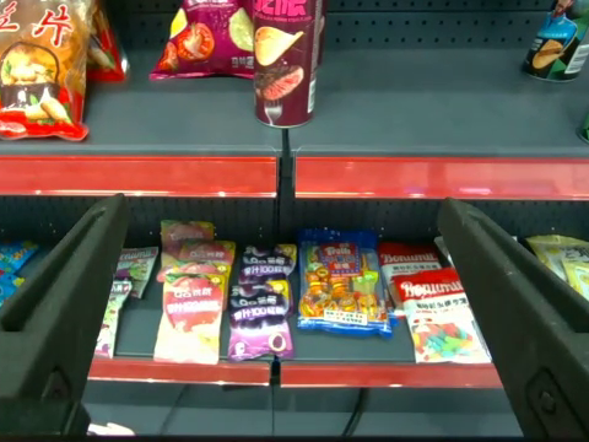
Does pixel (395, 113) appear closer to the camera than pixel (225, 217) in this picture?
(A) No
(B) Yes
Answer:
B
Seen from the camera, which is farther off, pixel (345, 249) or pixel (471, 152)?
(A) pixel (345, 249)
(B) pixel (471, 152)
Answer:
A
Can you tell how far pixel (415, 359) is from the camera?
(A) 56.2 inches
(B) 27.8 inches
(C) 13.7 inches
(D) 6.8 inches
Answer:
B
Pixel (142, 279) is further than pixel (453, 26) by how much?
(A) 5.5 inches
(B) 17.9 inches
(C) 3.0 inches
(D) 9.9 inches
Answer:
A
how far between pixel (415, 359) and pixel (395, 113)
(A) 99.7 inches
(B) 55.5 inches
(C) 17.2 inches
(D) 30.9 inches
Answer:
C
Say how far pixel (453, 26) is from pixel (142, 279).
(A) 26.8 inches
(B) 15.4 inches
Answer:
A
